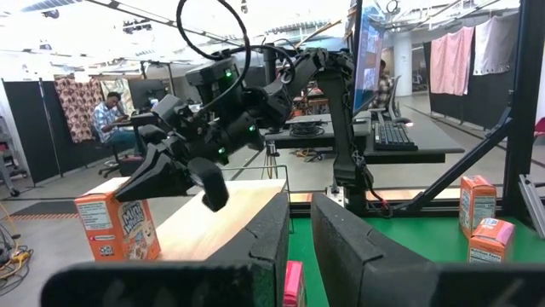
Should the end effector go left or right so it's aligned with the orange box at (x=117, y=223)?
Left
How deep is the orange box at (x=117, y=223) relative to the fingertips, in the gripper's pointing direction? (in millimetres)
Approximately 186 mm
